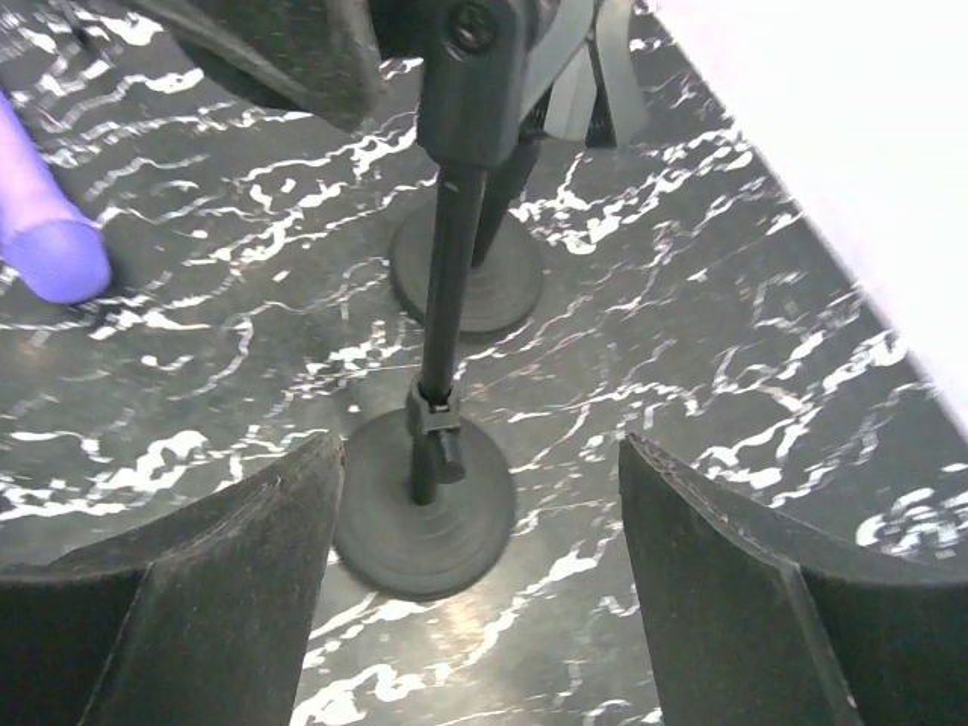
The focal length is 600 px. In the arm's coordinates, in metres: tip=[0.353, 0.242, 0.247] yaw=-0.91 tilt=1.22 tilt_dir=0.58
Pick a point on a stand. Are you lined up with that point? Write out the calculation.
Stand: pixel (505, 283)
Where the gripper would land, going straight down: (403, 522)
Error right in the picture ≈ 0.062 m
Error up in the picture ≈ 0.161 m
Picture right, in the arm's axes = (cos(yaw), sin(yaw)) = (cos(-0.91), sin(-0.91)) = (0.614, -0.790)
Picture up, in the arm's axes = (-sin(yaw), cos(yaw)) = (0.790, 0.614)
Move = error right × picture right + error up × picture up = 0.062 × (0.614, -0.790) + 0.161 × (0.790, 0.614) = (0.165, 0.050) m
Goal = tip + move = (0.353, 0.242) + (0.165, 0.050) = (0.518, 0.292) m
Length of the move = √(0.165² + 0.050²) = 0.172 m
Lined up (within 0.02 m)? 0.172 ≥ 0.02, so no
